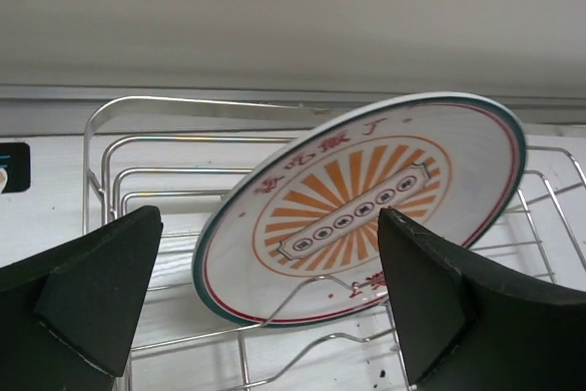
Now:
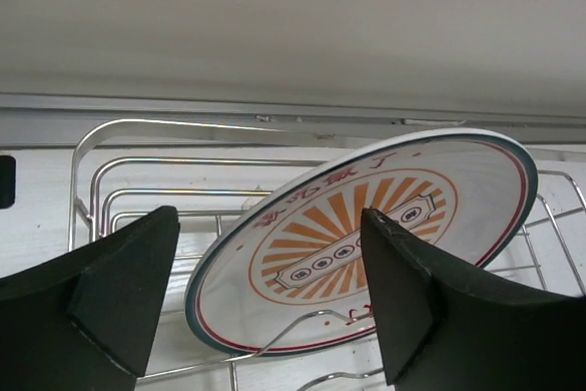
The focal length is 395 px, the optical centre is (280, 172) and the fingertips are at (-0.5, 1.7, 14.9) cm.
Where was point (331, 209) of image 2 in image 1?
[328, 177]
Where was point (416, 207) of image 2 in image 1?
[410, 175]
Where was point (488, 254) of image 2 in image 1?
[484, 224]
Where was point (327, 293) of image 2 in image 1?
[329, 265]
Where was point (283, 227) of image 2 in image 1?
[282, 195]
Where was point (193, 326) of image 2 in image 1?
[202, 294]
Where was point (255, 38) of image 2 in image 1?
[252, 24]
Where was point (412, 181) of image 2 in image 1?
[405, 149]
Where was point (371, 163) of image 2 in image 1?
[363, 129]
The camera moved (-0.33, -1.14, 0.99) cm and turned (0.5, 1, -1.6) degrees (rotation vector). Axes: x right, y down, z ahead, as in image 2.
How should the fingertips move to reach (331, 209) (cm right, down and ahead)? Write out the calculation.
Same point in image 1: (328, 177)
Lens distortion: small
Corrected for the turn = (328, 177) rotated by (-0.5, -1, 1.6) degrees = (321, 182)
Parallax in y = 182 - 209 = -27 px
Pixels from centre = 182 - 172 = 10 px
Depth = (focal length * move down - pixels from centre * move ahead) / parallax = (395 * (-1.14) - 10 * 0.99) / (-27) = (-450.3 - 9.9) / (-27) = -460.2 / (-27) = 17.0 cm
Right of the camera = (x - centre x) * depth / focal length = (331 - 280) * 17.0 / 395 = 2.2 cm
Down from the camera = (y - centre y) * depth / focal length = (209 - 172) * 17.0 / 395 = 1.6 cm
Offset = (right, down, depth) - fingertips = (2.2, 1.6, 17.0) - (-0.5, 1.7, 14.9) = (2.7, -0.1, 2.1) cm
Between the fingers? maybe
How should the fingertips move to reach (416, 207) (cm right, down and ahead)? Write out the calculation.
Same point in image 1: (410, 175)
Lens distortion: small
Corrected for the turn = (410, 175) rotated by (-0.5, -1, 1.6) degrees = (402, 182)
Parallax in y = 182 - 207 = -25 px
Pixels from centre = 182 - 172 = 10 px
Depth = (focal length * move down - pixels from centre * move ahead) / parallax = (395 * (-1.14) - 10 * 0.99) / (-25) = (-450.3 - 9.9) / (-25) = -460.2 / (-25) = 18.4 cm
Right of the camera = (x - centre x) * depth / focal length = (416 - 280) * 18.4 / 395 = 6.3 cm
Down from the camera = (y - centre y) * depth / focal length = (207 - 172) * 18.4 / 395 = 1.6 cm
Offset = (right, down, depth) - fingertips = (6.3, 1.6, 18.4) - (-0.5, 1.7, 14.9) = (6.8, -0.1, 3.5) cm
Between the fingers? no
